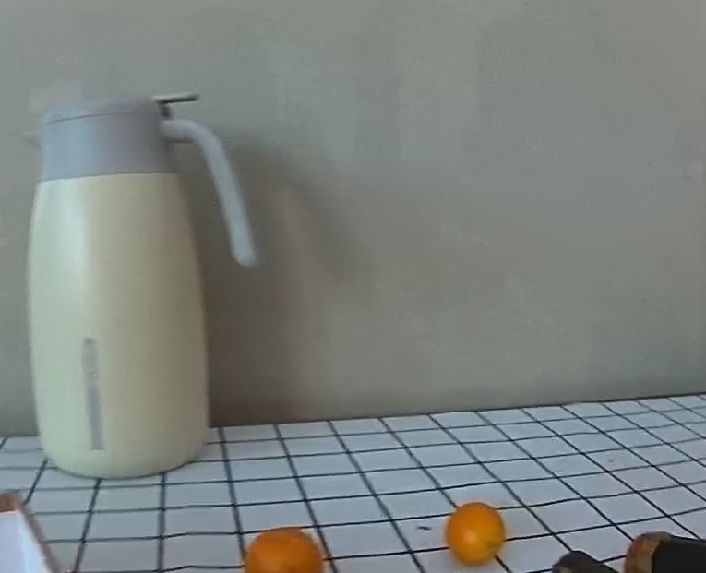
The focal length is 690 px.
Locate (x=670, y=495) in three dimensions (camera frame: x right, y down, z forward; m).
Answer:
(0.239, 0.139, 0.454)

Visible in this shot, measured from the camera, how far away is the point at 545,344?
69.1 centimetres

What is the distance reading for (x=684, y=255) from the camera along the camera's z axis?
0.728 meters

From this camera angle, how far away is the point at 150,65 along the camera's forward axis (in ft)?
1.892

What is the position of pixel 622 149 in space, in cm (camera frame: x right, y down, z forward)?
(29.2, -15.5, 69.6)

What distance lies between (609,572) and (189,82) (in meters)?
0.503

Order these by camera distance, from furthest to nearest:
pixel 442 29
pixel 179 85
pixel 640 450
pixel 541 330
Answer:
pixel 541 330
pixel 442 29
pixel 179 85
pixel 640 450

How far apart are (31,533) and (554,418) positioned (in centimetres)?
48.0

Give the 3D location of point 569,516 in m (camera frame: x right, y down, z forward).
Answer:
(0.147, 0.142, 0.421)

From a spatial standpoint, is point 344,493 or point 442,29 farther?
point 442,29

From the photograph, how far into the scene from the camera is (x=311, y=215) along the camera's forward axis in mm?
622

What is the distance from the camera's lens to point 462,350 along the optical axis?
2.193 ft

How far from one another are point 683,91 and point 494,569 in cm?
60.7

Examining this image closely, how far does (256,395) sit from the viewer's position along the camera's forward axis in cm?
62.3

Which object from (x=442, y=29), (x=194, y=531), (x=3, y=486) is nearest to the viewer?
(x=194, y=531)

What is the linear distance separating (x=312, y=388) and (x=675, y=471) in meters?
0.333

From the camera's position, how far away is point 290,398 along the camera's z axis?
631mm

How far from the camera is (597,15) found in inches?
26.69

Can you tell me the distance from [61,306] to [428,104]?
1.257 feet

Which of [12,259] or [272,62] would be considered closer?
[12,259]

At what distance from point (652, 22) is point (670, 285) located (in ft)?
0.968

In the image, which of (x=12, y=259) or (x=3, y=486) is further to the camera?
(x=12, y=259)

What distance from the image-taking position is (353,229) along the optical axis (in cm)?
63.3
